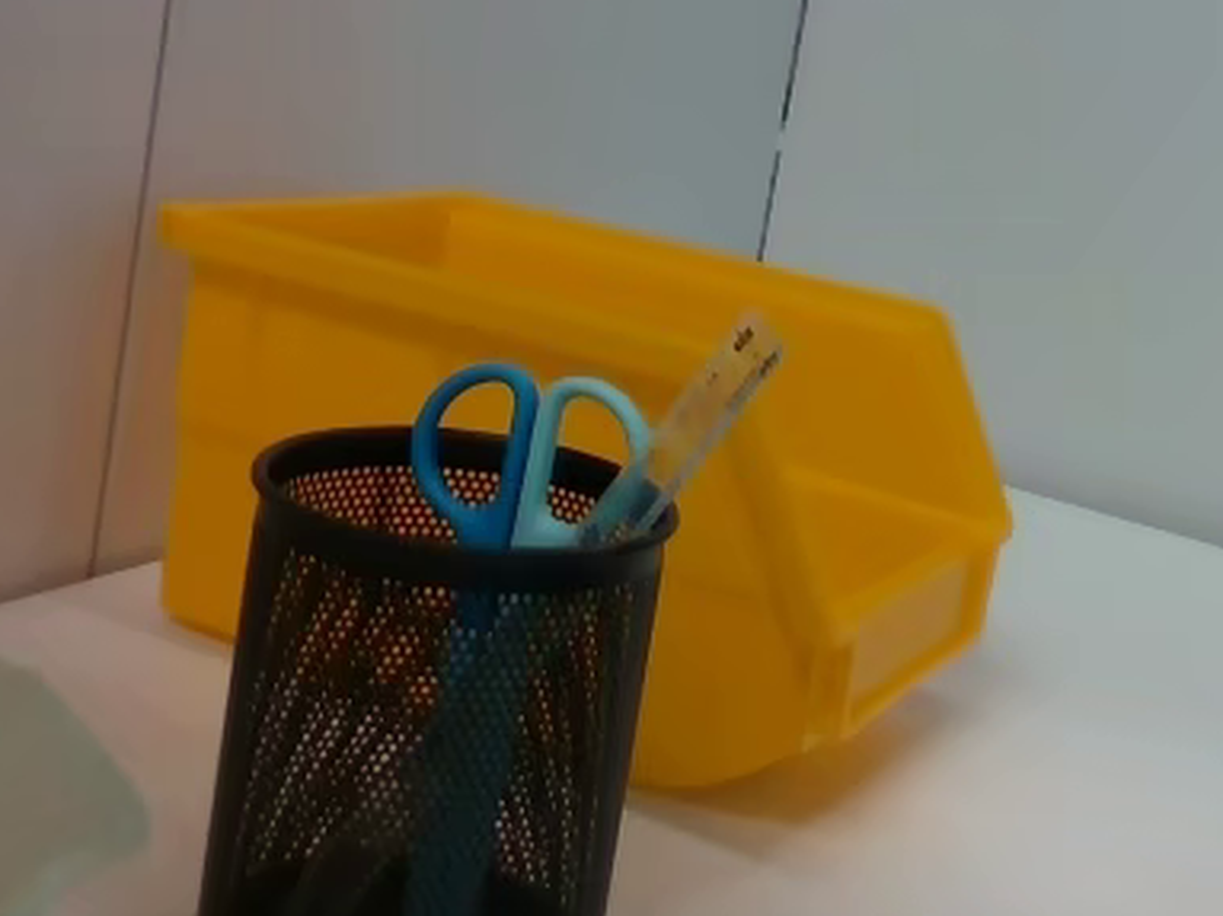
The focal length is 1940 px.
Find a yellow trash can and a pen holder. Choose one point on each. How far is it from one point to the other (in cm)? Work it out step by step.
Yellow trash can: pixel (863, 470), depth ≈ 59.8 cm
Pen holder: pixel (435, 694), depth ≈ 35.3 cm
Offset across the image ≈ 8.1 cm
Depth offset = 59.8 - 35.3 = 24.5 cm
Straight-line distance = √(offset across the image² + depth offset²) = √(8.1² + 24.5²) = 25.8 cm
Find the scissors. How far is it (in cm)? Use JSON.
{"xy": [515, 518], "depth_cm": 40.2}
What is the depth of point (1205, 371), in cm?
86.6
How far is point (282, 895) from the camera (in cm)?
36.3
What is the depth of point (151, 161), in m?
0.576
